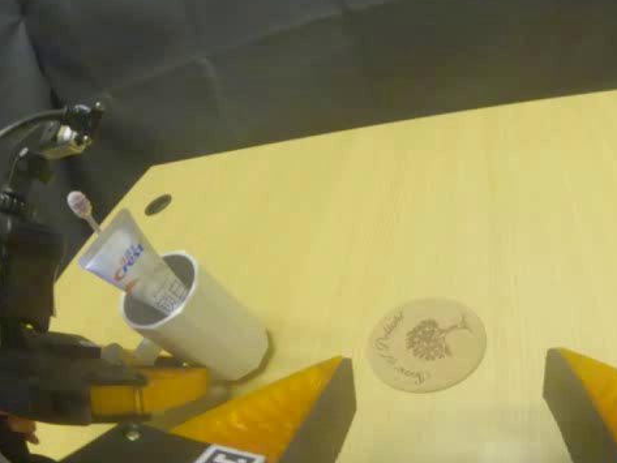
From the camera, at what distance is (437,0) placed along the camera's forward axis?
45.6 centimetres

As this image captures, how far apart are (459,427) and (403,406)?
0.142 feet

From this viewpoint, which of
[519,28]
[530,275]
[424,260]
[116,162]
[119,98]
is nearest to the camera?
[530,275]

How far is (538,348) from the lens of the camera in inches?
9.89

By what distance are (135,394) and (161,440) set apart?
0.165 m

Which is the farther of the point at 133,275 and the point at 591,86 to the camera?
the point at 591,86

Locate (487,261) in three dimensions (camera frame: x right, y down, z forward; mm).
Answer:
(147, 32, 327)

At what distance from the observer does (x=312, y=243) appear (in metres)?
0.438

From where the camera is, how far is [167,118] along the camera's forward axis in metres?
0.806

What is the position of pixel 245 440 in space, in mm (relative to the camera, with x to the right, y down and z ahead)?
(-23, 68, 107)

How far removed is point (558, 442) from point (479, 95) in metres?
0.521

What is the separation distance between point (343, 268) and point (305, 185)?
175mm

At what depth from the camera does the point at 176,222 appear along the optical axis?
1.887ft

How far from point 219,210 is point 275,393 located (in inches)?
17.54

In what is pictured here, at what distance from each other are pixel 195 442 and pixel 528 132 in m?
0.491

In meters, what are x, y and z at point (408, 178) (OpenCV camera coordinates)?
(0.113, -0.069, 0.461)

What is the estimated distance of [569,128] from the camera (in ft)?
1.338

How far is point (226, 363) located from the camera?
306mm

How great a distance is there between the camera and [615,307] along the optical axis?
240 millimetres

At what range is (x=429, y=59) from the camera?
1.732 ft

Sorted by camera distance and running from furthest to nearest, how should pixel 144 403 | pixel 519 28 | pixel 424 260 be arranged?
pixel 519 28
pixel 424 260
pixel 144 403

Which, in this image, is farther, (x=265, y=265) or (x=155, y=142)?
(x=155, y=142)

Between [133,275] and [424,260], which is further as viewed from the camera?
[424,260]
